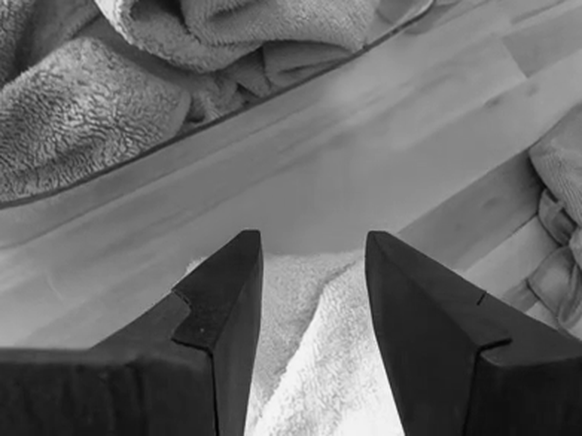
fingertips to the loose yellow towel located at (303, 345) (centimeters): 14.1
